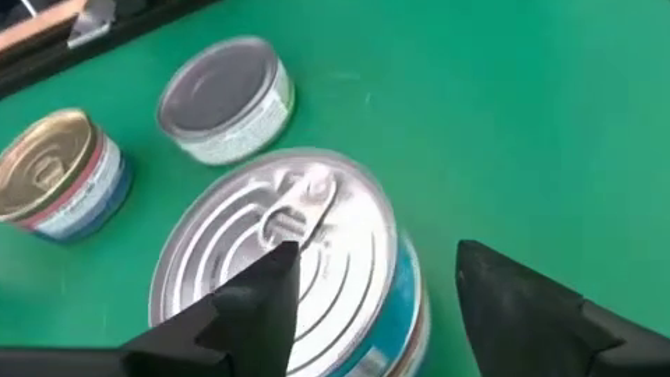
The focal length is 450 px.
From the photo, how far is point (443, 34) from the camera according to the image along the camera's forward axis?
0.285 metres

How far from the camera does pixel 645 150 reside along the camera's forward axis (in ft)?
0.646

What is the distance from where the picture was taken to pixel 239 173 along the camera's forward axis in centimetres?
17.1

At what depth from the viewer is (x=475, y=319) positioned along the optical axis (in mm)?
93

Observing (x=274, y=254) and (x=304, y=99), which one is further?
(x=304, y=99)

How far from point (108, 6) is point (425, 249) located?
0.417 m

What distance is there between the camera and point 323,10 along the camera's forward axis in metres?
0.349

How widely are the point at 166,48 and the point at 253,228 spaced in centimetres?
31.2

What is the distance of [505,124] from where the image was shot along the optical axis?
0.230 m

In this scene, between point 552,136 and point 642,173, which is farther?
point 552,136

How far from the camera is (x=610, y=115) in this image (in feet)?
0.695

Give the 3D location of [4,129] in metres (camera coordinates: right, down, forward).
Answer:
(-0.315, -0.057, 0.430)

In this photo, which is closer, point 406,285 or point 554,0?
point 406,285

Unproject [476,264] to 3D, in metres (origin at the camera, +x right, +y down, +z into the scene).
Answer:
(0.029, 0.015, 0.091)

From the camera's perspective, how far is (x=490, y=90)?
247 millimetres

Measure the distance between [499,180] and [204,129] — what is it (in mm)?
167

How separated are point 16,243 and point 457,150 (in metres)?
0.311
